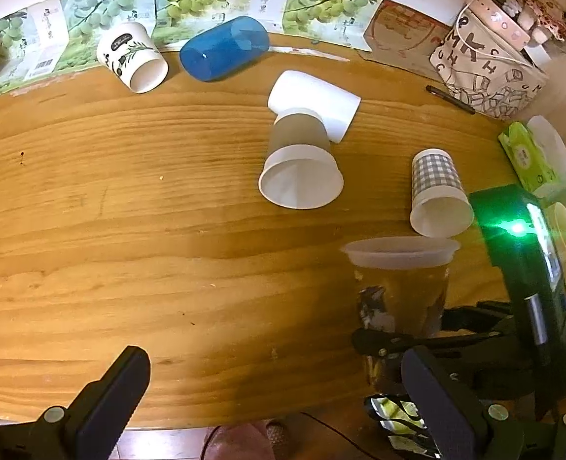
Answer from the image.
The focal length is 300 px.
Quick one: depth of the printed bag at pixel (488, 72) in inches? About 15.3 inches.
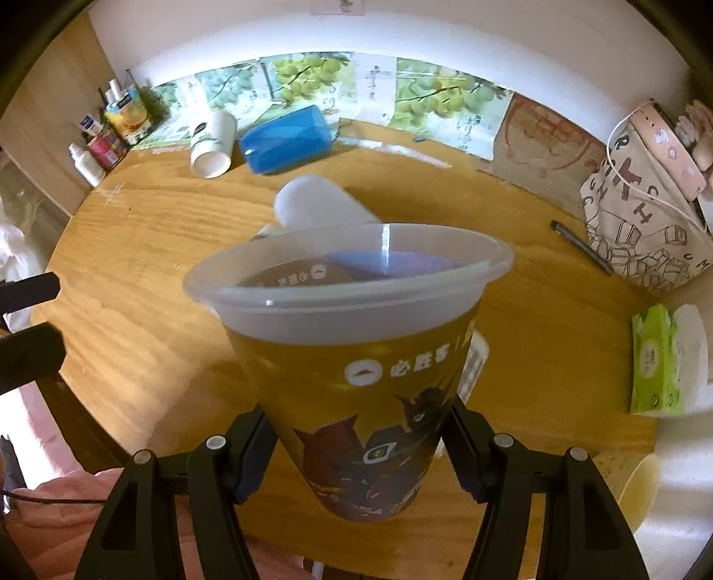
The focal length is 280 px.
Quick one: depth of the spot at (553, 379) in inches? About 8.8 inches.
